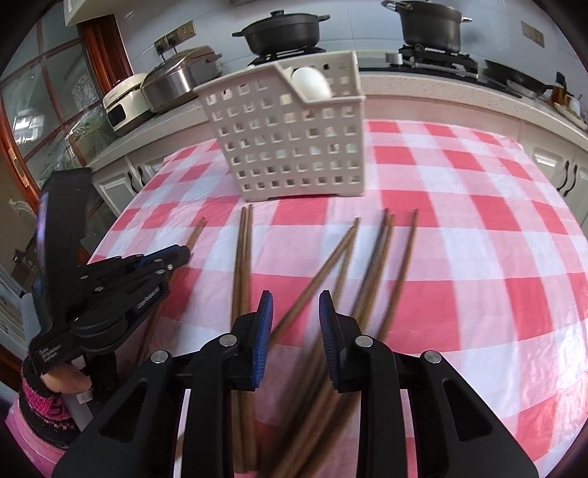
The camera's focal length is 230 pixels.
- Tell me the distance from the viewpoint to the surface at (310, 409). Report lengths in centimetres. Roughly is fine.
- ~11 cm.
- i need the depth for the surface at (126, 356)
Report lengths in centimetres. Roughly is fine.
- ~16 cm.
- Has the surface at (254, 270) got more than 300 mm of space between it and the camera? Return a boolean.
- False
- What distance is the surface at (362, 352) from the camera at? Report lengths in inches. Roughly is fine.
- ~3 in.
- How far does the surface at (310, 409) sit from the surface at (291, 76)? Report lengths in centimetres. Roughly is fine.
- ~29 cm.
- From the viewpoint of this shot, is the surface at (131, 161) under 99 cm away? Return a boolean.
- True
